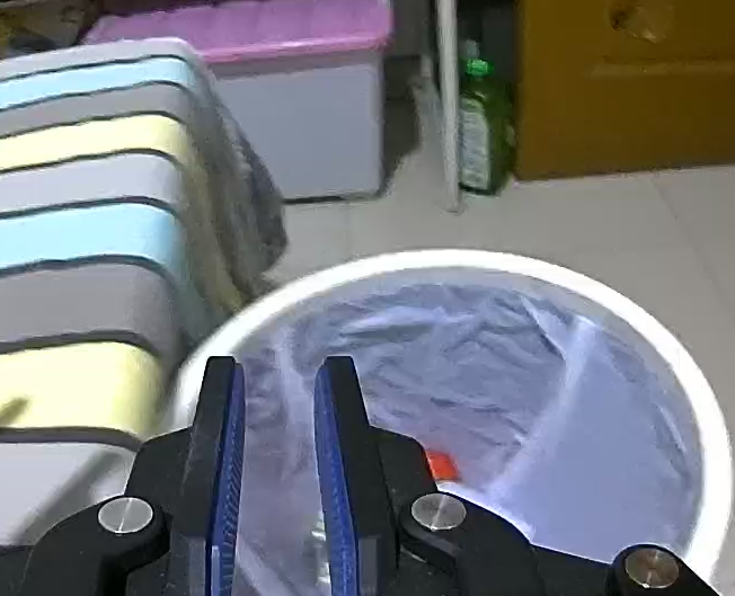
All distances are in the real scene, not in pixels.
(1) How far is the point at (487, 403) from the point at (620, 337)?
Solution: roughly 11.0 cm
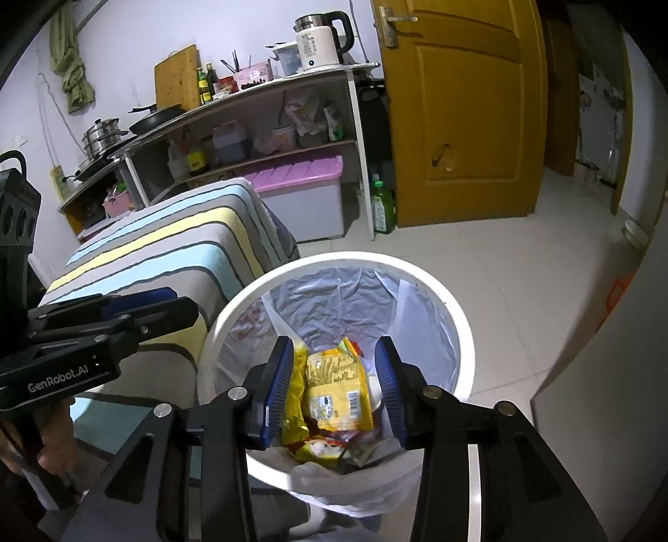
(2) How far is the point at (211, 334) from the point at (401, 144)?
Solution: roughly 95.5 cm
